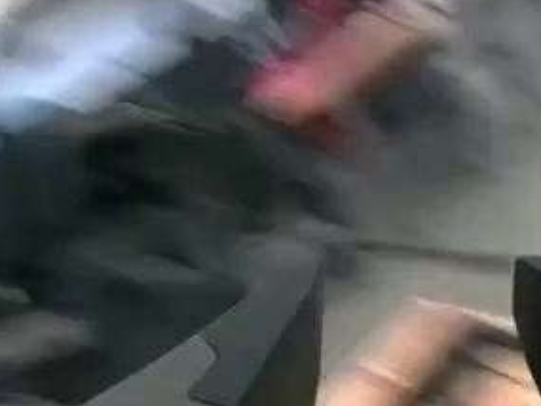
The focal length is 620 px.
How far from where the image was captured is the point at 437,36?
3.558 metres

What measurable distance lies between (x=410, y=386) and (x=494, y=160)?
9.975 feet

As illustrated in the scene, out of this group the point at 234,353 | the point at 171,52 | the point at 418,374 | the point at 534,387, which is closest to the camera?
the point at 234,353

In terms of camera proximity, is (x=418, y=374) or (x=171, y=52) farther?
(x=171, y=52)

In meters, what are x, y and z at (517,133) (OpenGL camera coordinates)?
(1.617, 0.452, -3.829)

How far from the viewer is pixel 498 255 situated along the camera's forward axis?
2720mm

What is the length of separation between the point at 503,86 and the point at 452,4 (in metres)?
0.717

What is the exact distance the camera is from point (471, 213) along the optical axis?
10.783 ft

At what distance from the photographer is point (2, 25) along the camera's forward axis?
3.784 metres

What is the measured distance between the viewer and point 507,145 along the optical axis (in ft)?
12.376

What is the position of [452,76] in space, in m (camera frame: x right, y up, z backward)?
(1.083, 0.750, -3.511)

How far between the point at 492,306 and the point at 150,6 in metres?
2.749

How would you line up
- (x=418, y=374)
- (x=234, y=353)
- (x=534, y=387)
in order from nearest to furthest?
(x=234, y=353) → (x=534, y=387) → (x=418, y=374)

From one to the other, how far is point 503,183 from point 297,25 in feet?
5.377

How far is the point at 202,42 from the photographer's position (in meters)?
3.947

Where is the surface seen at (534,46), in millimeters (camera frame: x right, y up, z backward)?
(1740, 1034, -3813)

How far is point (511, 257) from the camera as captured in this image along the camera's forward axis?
2638 millimetres

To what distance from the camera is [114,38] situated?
12.797 feet

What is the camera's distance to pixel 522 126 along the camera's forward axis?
3.859m

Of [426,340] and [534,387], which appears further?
[426,340]

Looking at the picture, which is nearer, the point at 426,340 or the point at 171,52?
the point at 426,340

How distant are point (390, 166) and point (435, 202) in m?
0.552

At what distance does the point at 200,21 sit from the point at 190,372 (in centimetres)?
405.0
